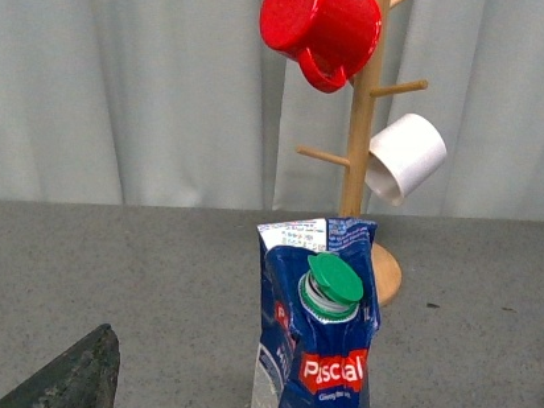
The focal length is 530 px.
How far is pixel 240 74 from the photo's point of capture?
61.6 cm

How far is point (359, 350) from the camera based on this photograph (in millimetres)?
247

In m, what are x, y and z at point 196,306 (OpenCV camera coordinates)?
(-0.076, 0.104, 0.526)

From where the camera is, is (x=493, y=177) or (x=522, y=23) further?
(x=493, y=177)

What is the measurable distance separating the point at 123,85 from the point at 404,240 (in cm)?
38.6

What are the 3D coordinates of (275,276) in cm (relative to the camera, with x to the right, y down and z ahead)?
(0.2, 3.7, 26.5)

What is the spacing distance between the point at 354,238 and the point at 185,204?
1.482 feet

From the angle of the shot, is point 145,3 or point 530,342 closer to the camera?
point 530,342

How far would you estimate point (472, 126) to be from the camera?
0.65m

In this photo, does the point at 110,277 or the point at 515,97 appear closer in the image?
the point at 110,277

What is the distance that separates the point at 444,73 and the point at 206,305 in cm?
36.9

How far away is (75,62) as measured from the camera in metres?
0.61

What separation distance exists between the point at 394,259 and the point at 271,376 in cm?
30.5

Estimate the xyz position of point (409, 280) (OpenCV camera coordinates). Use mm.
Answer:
(155, 86, 582)

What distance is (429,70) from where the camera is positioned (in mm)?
602

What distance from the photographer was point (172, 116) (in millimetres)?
644

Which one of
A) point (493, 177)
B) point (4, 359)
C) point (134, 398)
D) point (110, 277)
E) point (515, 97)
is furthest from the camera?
point (493, 177)

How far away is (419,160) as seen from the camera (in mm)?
508

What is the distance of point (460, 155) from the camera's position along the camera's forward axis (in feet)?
2.20

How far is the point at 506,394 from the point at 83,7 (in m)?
0.57

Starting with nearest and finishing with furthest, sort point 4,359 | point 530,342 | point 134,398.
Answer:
point 134,398 → point 4,359 → point 530,342

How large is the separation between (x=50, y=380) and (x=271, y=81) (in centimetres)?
58.1

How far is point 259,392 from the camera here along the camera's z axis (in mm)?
346
